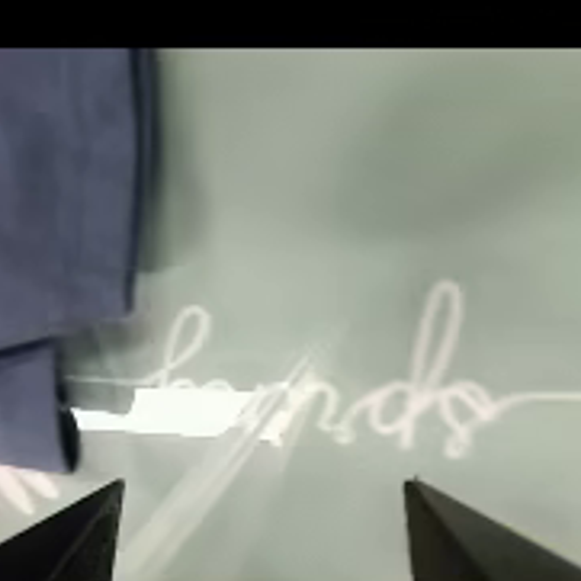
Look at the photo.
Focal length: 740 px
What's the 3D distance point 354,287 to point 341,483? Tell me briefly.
About 6.6 cm.
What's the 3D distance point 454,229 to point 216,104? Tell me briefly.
About 6.2 cm.
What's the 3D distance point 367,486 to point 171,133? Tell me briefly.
About 11.2 cm.
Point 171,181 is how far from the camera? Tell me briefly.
Around 19.1 cm.
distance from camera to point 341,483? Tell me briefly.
Maybe 21.5 cm.
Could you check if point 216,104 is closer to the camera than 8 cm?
No.
